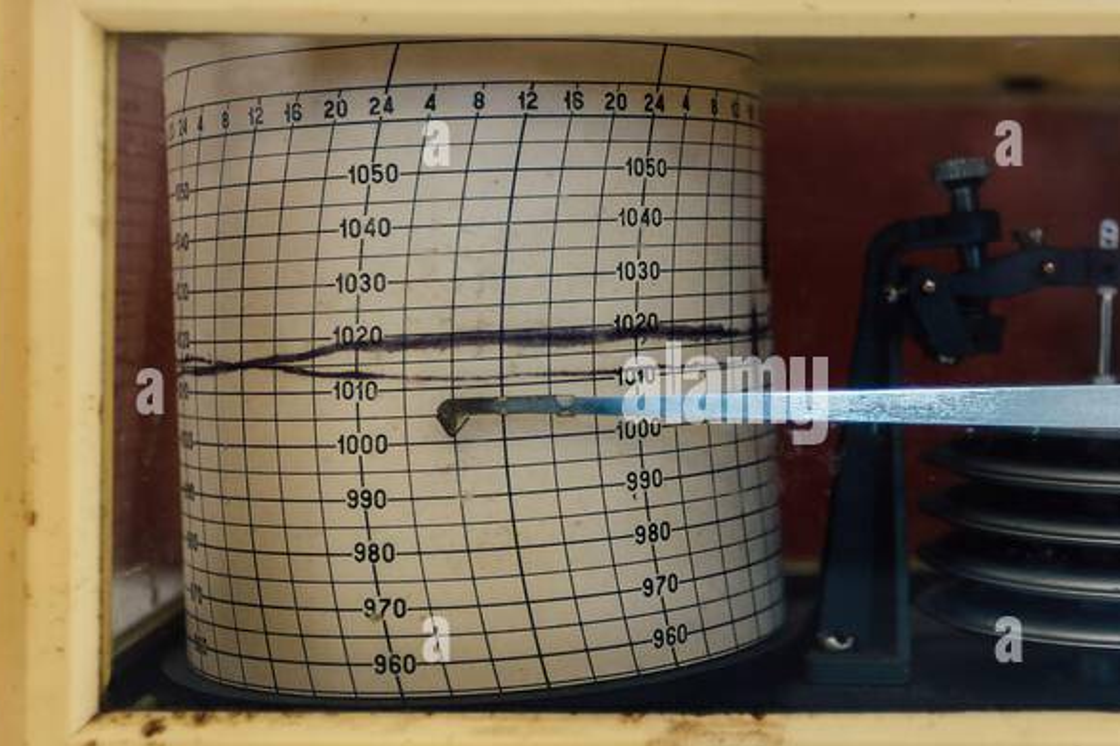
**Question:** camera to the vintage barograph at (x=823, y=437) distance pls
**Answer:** about 35.4 centimeters

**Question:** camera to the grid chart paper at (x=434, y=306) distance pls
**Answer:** about 33.4 centimeters

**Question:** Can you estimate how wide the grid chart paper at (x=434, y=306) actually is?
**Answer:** about 9.0 centimeters

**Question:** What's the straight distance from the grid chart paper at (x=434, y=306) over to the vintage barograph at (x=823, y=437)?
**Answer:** about 6.6 centimeters

